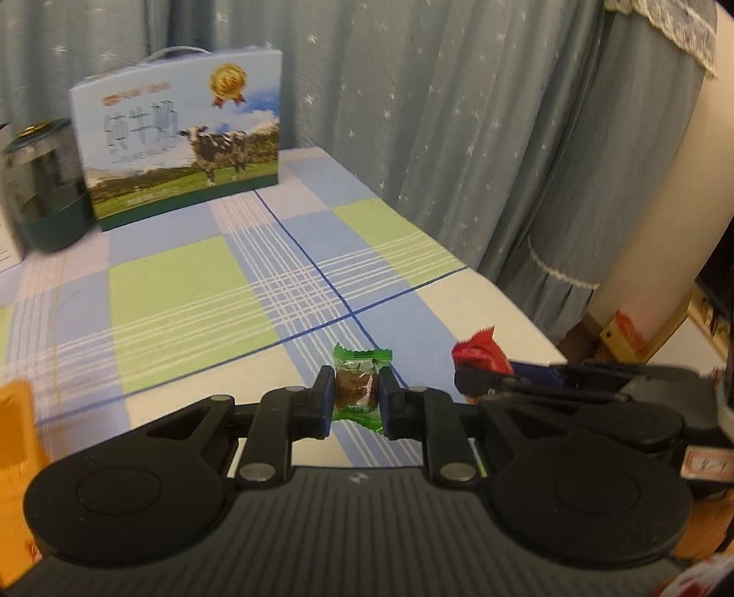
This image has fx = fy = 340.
**Report the depth value at point (525, 125).
(A) 87.3 centimeters (B) 142.5 centimeters**
A

**Work out how far point (553, 330) is from the camera's viewpoint.
(A) 86.7 centimeters (B) 129.6 centimeters**
B

**What is the distance between point (330, 301) and point (525, 125), measured point to point?
(A) 92.0 centimeters (B) 35.3 centimeters (C) 21.8 centimeters (D) 56.9 centimeters**
A

**What's the distance between point (334, 226) and point (90, 268)?
(A) 31.4 centimeters (B) 73.3 centimeters (C) 20.5 centimeters (D) 48.0 centimeters**
A

